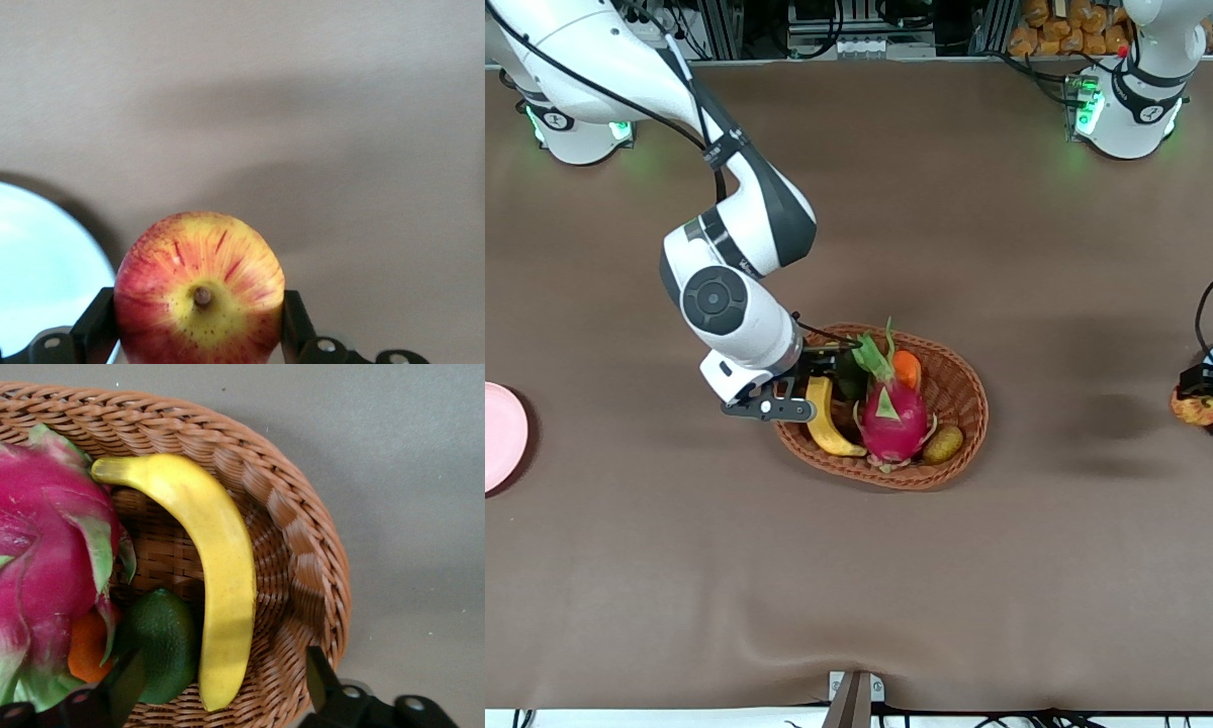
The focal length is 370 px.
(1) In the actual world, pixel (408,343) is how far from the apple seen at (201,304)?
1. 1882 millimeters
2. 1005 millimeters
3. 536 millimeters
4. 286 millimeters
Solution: 4. 286 millimeters
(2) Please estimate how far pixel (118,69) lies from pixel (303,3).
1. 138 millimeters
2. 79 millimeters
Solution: 1. 138 millimeters
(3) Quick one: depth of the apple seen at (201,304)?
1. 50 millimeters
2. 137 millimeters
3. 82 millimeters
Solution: 2. 137 millimeters
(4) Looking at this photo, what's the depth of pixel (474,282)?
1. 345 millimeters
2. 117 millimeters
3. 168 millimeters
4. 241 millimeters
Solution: 1. 345 millimeters
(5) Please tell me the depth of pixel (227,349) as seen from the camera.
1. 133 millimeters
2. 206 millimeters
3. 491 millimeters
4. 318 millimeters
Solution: 1. 133 millimeters
